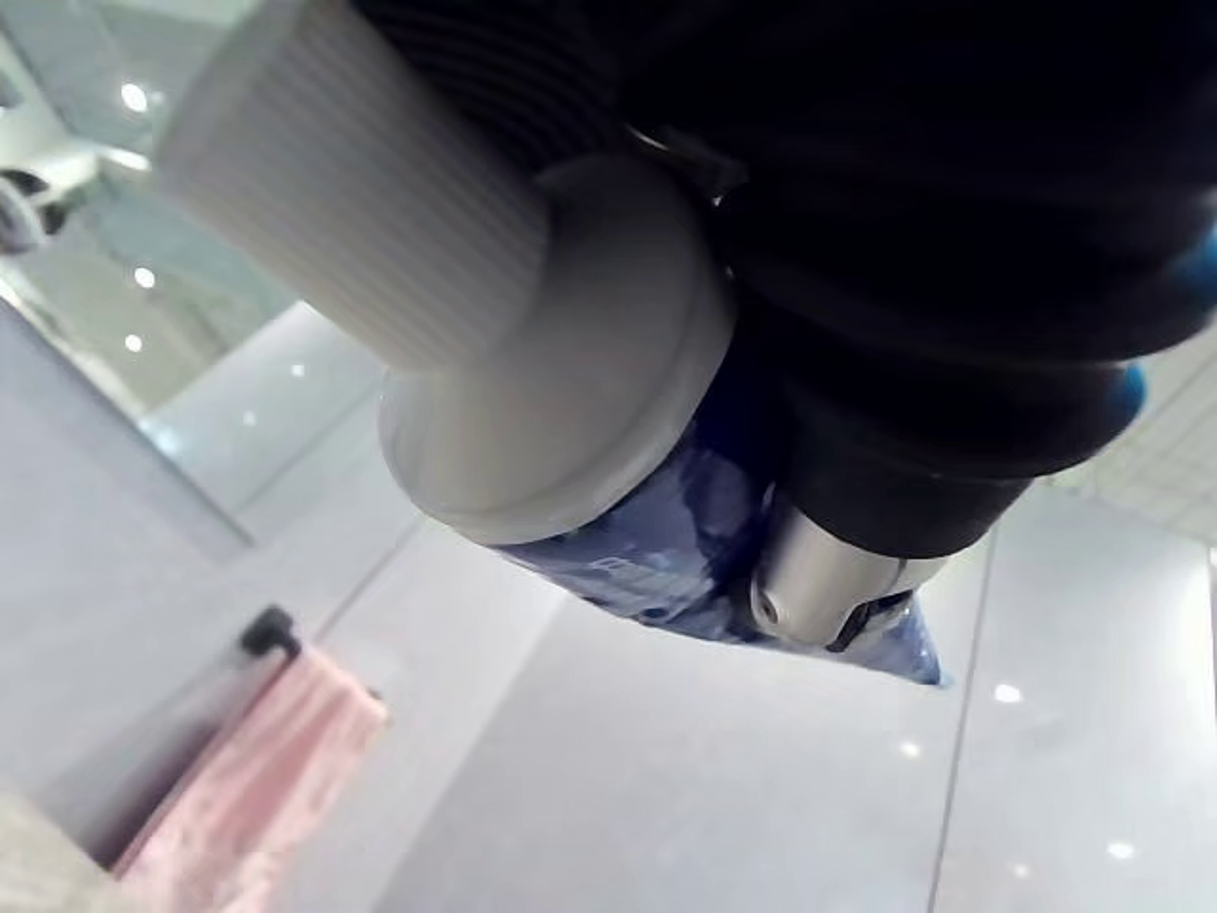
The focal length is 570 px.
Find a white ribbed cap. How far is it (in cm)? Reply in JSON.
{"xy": [310, 147], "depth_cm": 4.6}
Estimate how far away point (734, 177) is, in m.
0.06
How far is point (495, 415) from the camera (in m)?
0.07
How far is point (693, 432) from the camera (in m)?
0.07
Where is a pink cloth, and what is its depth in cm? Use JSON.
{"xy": [217, 845], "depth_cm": 65.6}
